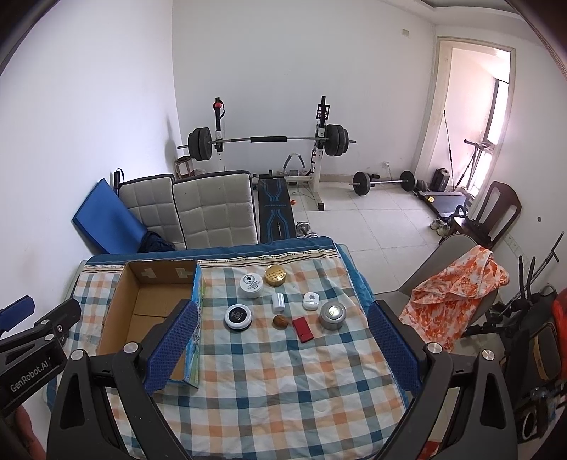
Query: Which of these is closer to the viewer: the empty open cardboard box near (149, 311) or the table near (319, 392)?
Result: The table, it seems.
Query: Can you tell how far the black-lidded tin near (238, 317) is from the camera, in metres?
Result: It's about 0.572 m away.
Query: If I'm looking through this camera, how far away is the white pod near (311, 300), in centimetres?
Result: About 62.2 cm.
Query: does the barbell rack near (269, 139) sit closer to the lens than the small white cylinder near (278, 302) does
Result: No
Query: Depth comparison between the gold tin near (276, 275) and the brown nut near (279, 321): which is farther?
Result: The gold tin is further.
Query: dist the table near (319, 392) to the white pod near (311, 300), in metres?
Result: That's roughly 0.271 m.
